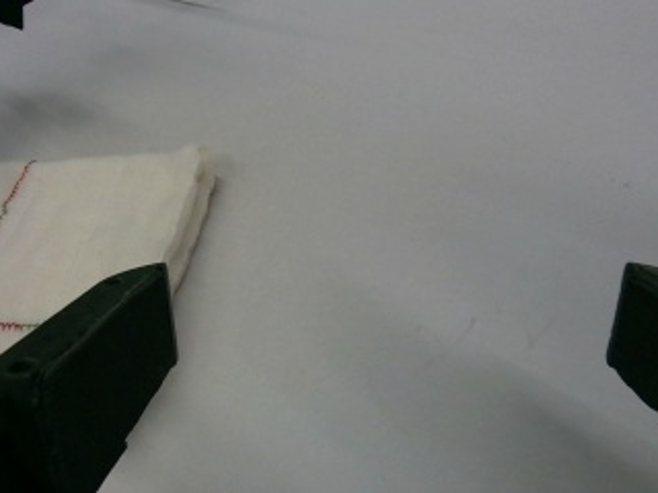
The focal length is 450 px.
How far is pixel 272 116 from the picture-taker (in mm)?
247

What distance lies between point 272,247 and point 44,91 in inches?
11.11

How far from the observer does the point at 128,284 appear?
81mm

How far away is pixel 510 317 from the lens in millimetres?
139

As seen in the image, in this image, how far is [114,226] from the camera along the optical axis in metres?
0.194

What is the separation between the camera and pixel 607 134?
0.176m

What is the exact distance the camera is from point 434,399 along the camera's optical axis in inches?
5.12

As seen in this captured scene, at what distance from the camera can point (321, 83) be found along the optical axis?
255 mm

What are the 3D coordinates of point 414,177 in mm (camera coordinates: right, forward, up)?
(37, 189, 29)

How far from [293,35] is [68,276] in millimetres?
210

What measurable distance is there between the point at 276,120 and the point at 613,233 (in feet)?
0.557

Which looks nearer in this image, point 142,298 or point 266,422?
point 142,298

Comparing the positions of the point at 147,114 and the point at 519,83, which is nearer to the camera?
the point at 519,83

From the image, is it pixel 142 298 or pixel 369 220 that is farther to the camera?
pixel 369 220

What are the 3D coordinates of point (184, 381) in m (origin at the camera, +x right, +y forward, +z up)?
(-0.050, 0.157, -0.047)

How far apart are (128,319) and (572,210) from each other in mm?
149

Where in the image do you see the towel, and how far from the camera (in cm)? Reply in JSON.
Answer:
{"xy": [68, 247], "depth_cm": 19.3}

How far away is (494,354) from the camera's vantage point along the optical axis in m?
0.133
